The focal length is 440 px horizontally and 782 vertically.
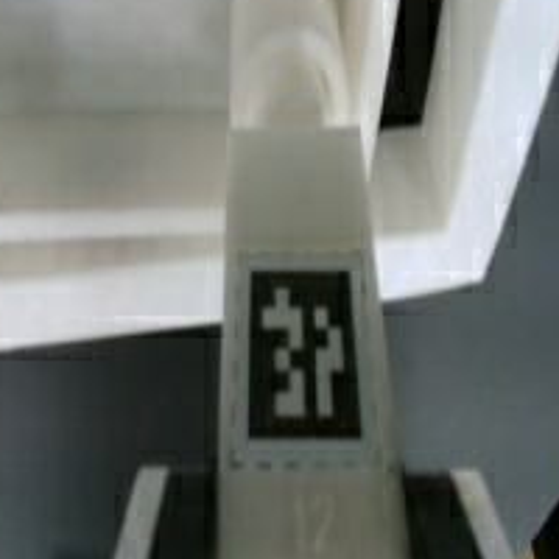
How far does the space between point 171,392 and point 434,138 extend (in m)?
0.149

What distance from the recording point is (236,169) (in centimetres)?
9.0

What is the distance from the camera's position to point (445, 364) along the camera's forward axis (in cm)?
24.0

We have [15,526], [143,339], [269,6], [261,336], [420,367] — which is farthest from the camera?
[15,526]

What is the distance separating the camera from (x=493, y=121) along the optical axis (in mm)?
125

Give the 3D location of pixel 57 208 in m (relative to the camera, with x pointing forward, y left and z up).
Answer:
(0.131, 0.066, 0.012)

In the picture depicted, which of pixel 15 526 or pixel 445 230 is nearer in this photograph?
pixel 445 230

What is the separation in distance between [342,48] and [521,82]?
4.9 centimetres

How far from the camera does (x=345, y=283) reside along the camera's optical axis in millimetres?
83

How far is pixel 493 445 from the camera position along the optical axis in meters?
0.289

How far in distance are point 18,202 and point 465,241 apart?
140 mm

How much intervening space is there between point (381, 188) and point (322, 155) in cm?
6.4

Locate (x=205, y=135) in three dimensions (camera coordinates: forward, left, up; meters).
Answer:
(0.145, 0.024, 0.027)

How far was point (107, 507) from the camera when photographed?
0.283 m

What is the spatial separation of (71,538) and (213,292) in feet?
0.711

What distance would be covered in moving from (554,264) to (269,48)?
16.2cm

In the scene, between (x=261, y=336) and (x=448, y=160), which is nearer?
(x=261, y=336)

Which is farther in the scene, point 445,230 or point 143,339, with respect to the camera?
point 143,339

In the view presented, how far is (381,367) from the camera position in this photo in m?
0.078

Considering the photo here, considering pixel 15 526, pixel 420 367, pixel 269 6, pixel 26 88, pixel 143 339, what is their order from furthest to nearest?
1. pixel 15 526
2. pixel 420 367
3. pixel 143 339
4. pixel 26 88
5. pixel 269 6

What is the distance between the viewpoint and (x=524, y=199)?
186 mm

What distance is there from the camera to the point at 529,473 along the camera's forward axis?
31.4 centimetres

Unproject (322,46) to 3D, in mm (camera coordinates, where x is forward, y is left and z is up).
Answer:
(118, -12, 35)
